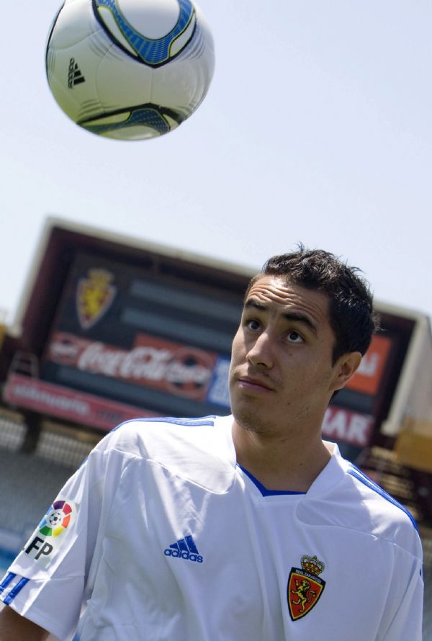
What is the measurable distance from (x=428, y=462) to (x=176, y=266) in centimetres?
753

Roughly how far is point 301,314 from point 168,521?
714 millimetres

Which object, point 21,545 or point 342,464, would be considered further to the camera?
point 21,545

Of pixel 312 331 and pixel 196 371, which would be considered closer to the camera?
pixel 312 331

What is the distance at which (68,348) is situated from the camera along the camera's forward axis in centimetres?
2359

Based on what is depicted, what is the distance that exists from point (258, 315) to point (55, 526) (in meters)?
0.85

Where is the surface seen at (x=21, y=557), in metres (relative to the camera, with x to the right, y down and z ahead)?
(-0.56, 0.68, 2.82)

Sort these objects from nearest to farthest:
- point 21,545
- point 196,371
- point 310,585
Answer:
point 310,585 → point 21,545 → point 196,371

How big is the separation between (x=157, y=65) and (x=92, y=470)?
2.15m

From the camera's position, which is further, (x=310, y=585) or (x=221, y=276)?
(x=221, y=276)

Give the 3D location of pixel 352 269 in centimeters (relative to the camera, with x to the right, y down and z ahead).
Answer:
(43, -16, 315)

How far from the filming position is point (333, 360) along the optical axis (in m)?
3.05

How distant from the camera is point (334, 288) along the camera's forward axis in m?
3.02

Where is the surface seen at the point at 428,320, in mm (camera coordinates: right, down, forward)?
(4847, -8, 22594)

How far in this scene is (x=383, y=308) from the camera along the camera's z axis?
74.8 ft

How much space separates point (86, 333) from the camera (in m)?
23.6

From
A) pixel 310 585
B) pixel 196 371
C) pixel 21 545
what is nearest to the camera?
pixel 310 585

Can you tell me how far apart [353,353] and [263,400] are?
433 mm

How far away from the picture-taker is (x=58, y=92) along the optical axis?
14.5 ft

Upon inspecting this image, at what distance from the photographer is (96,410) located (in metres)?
22.5

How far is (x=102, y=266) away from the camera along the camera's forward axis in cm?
2423

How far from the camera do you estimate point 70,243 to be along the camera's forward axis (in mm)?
24766

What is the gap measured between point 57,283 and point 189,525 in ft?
74.4
